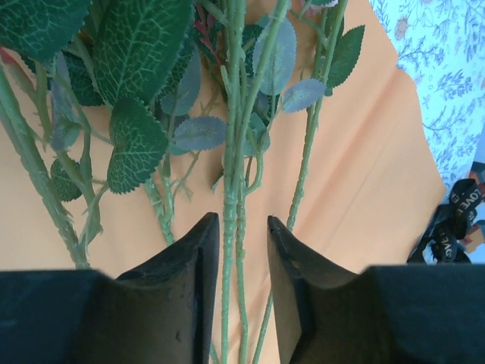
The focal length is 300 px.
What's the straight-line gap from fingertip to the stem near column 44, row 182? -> 0.086 m
